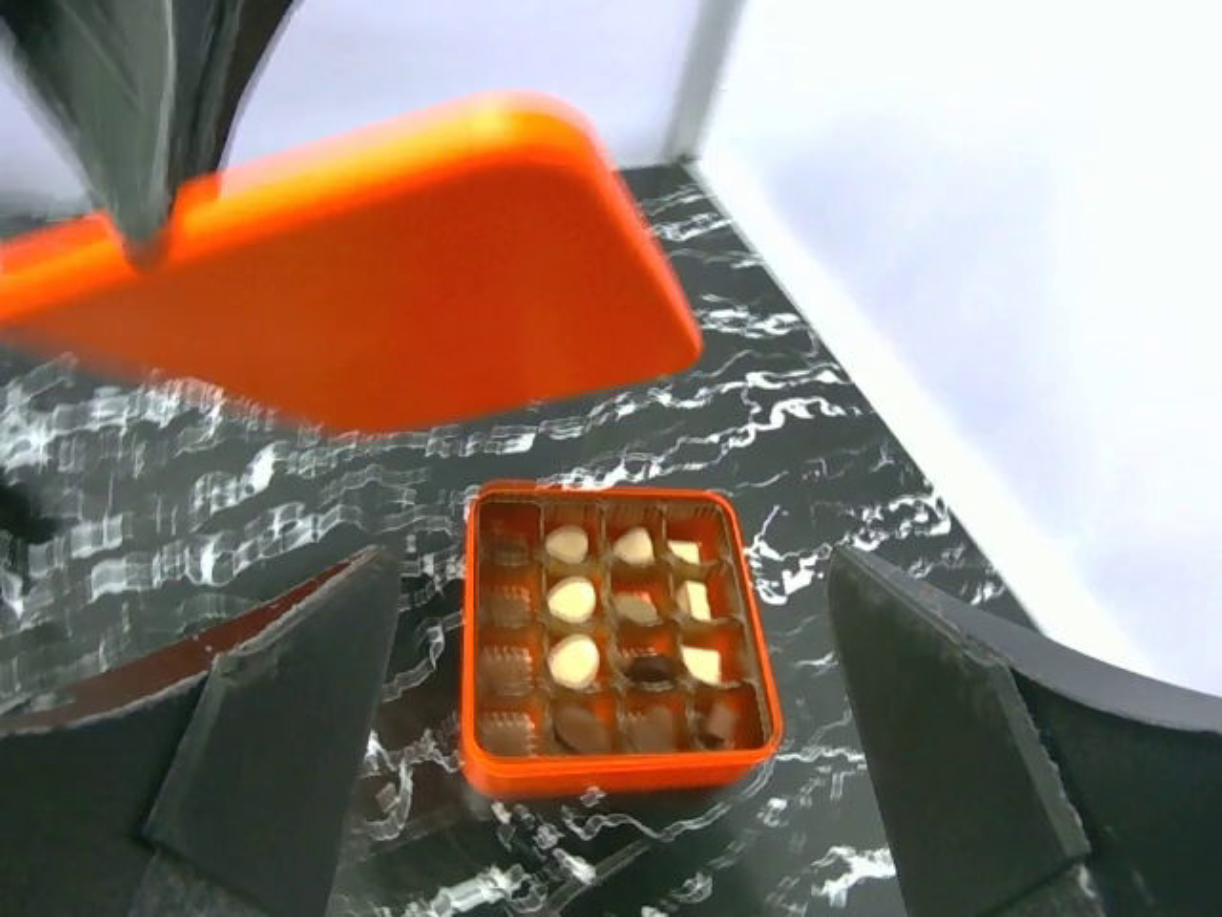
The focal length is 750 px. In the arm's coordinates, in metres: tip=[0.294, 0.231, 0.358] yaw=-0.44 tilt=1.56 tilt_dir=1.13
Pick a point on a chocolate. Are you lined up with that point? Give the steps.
Chocolate: pixel (579, 730)
Going straight down, the gripper lands at: (480, 887)
Error right in the image ≈ 0.049 m
Error up in the image ≈ 0.083 m
Image right, in the arm's axes = (cos(yaw), sin(yaw)) = (cos(-0.44), sin(-0.44)) = (0.905, -0.426)
Image up, in the arm's axes = (-sin(yaw), cos(yaw)) = (0.426, 0.905)
Move = error right × image right + error up × image up = 0.049 × (0.905, -0.426) + 0.083 × (0.426, 0.905) = (0.080, 0.054) m
Target = tip + move = (0.294, 0.231) + (0.080, 0.054) = (0.374, 0.285) m
Length of the move = √(0.080² + 0.054²) = 0.097 m
Lined up (within 0.02 m)? 0.097 ≥ 0.02, so no
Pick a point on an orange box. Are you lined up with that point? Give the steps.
Orange box: pixel (625, 725)
Going straight down, the gripper lands at: (480, 887)
Error right in the image ≈ 0.076 m
Error up in the image ≈ 0.085 m
Image right, in the arm's axes = (cos(yaw), sin(yaw)) = (cos(-0.44), sin(-0.44)) = (0.905, -0.426)
Image up, in the arm's axes = (-sin(yaw), cos(yaw)) = (0.426, 0.905)
Move = error right × image right + error up × image up = 0.076 × (0.905, -0.426) + 0.085 × (0.426, 0.905) = (0.105, 0.045) m
Target = tip + move = (0.294, 0.231) + (0.105, 0.045) = (0.399, 0.276) m
Length of the move = √(0.105² + 0.045²) = 0.114 m
Lined up (within 0.02 m)? 0.114 ≥ 0.02, so no
